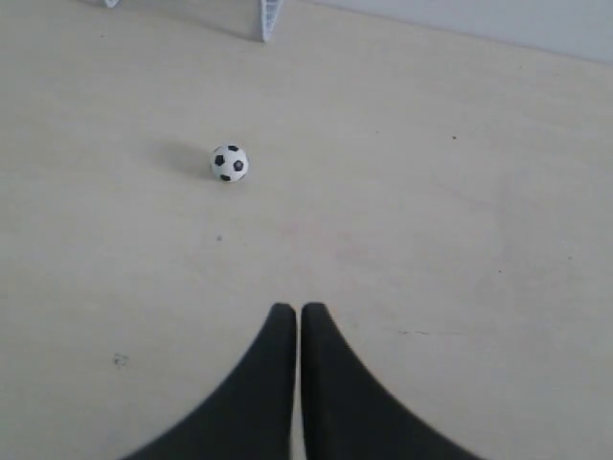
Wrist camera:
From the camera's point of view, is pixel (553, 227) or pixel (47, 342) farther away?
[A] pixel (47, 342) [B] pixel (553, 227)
B
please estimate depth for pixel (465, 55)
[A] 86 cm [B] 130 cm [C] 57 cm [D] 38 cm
C
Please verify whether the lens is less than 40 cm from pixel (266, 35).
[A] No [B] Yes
A
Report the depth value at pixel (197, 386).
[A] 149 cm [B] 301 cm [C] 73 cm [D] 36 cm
D
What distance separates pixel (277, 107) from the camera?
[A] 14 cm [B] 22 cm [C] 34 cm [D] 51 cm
D
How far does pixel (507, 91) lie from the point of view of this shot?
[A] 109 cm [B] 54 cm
B
